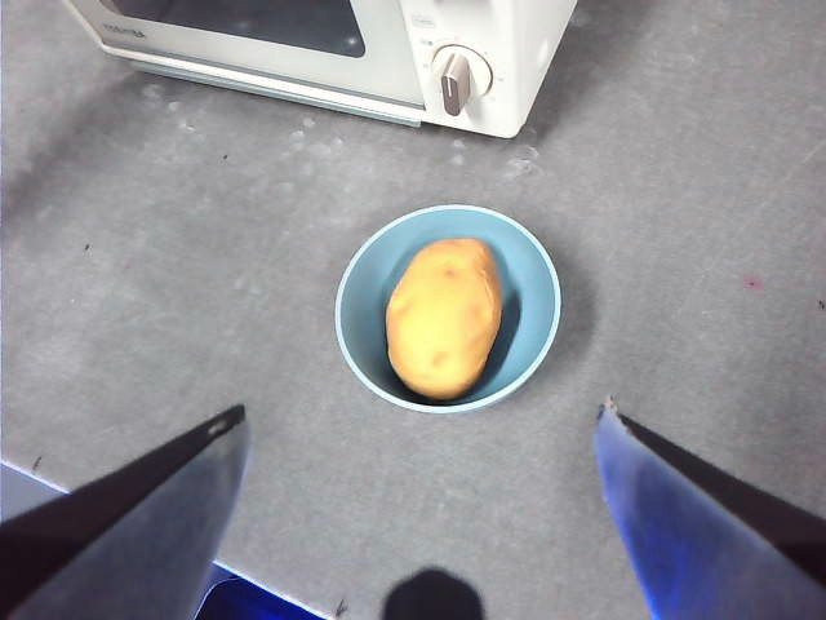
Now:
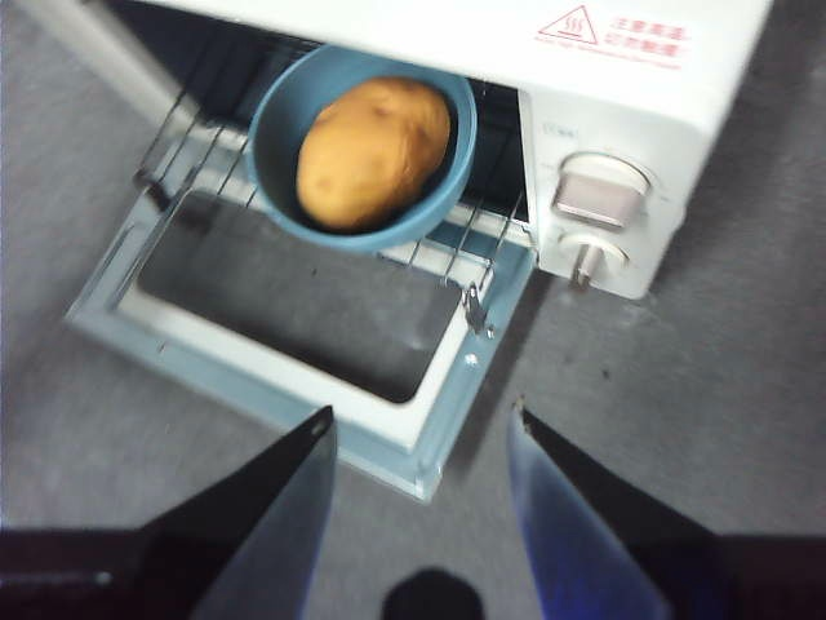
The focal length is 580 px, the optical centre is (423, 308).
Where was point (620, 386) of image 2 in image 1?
hidden
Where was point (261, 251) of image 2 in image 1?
[176, 143]
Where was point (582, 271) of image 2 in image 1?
[448, 76]
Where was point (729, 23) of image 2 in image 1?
out of view
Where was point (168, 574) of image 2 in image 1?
on the gripper
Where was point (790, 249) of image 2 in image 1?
[655, 104]
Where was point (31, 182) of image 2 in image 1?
out of view
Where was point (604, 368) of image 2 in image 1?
hidden
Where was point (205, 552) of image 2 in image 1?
on the gripper
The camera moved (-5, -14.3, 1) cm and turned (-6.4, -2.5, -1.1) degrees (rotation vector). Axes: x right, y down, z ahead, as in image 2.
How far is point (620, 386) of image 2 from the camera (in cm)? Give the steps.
In image 1: hidden, so can't triangulate
Depth ~ 35.9 cm
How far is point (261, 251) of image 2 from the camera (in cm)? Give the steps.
In image 1: (176, 143)
Lens distortion: small
With the camera's turn undone = (176, 143) rotated by (6.4, 2.5, 1.1) degrees = (200, 69)
Disparity in y = 69 - 251 = -182 px
Pixels from centre = 69 - 308 = -239 px
Depth = (focal length * move down - pixels from centre * move ahead) / disparity = (580 * (-14.3) - (-239) * 1) / (-182) = (-8294 - (-239)) / (-182) = -8055 / (-182) = 44.3 cm
